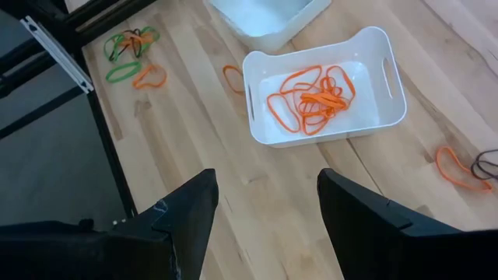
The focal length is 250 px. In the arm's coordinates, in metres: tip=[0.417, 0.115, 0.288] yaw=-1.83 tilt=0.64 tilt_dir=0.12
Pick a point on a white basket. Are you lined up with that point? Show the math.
White basket: pixel (362, 54)
Spot straight below the gripper: (305, 194)
Error right in the picture ≈ 0.100 m
Error up in the picture ≈ 0.214 m
Picture right, in the arm's axes = (cos(yaw), sin(yaw)) = (cos(-1.83), sin(-1.83)) = (-0.256, -0.967)
Picture up, in the arm's axes = (-sin(yaw), cos(yaw)) = (0.967, -0.256)
Move = error right × picture right + error up × picture up = 0.100 × (-0.256, -0.967) + 0.214 × (0.967, -0.256) = (0.181, -0.151) m
Target = tip + move = (0.417, 0.115) + (0.181, -0.151) = (0.598, -0.036) m
Distance to move = √(0.181² + (-0.151)²) = 0.236 m
Lined up (within 0.02 m)? 0.236 ≥ 0.02, so no
